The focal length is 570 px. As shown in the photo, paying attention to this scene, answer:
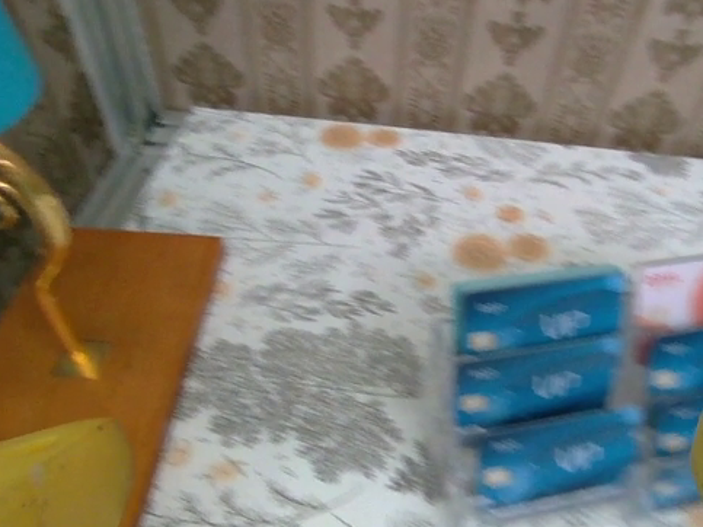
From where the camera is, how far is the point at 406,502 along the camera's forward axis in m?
0.313

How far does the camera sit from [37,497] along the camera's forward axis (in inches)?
3.11

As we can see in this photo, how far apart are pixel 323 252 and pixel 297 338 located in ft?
0.259

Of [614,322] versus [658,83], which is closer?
[614,322]

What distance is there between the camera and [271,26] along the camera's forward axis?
0.507 metres

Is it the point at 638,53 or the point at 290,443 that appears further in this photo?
the point at 638,53

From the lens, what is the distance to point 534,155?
51.6 cm

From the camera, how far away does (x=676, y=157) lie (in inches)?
20.30

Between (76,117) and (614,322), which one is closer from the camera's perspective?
(614,322)

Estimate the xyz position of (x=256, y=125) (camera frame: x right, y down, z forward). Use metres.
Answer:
(-0.089, -0.131, 0.541)

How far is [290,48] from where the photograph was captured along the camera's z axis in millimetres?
520

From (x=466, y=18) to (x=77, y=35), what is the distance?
1.092 ft

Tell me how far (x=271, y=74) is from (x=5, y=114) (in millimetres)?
307

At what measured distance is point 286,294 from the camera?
1.340ft

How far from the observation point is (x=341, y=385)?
1.183 ft

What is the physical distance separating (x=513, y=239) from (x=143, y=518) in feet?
1.022

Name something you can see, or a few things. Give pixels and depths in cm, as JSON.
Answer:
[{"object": "orange-brown mat", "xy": [16, 382], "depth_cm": 34.4}]

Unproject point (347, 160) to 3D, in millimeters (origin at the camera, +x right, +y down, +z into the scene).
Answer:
(-3, -92, 507)
